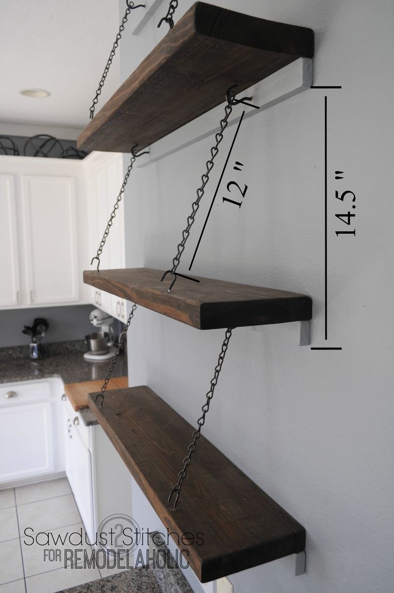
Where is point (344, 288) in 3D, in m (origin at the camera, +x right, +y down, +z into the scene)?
(0.21, -0.01, 0.66)

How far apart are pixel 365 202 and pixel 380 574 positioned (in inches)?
19.3

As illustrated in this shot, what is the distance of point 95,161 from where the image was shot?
3057mm

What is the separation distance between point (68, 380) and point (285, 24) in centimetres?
275

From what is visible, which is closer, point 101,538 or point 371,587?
point 371,587

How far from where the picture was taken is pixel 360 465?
0.64m

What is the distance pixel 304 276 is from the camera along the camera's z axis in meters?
0.74

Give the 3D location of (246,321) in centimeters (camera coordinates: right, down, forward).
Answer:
(7, 4, 67)

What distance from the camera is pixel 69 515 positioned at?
9.76ft

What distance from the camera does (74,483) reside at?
3031mm

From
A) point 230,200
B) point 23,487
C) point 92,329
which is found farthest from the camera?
point 92,329

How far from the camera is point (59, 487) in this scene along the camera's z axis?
130 inches

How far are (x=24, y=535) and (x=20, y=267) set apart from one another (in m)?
1.76

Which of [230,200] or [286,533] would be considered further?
[230,200]

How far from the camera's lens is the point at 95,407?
128cm

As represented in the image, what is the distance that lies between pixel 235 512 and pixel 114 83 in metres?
2.52

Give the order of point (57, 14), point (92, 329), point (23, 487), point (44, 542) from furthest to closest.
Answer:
point (92, 329) > point (23, 487) > point (44, 542) > point (57, 14)

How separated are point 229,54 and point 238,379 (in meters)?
0.59

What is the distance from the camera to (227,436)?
100 centimetres

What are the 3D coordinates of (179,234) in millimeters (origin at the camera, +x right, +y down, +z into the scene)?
(-46, -166, 1231)

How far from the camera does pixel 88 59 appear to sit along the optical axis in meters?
2.30

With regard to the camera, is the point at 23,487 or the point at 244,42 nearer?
the point at 244,42

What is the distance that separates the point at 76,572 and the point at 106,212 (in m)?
2.10
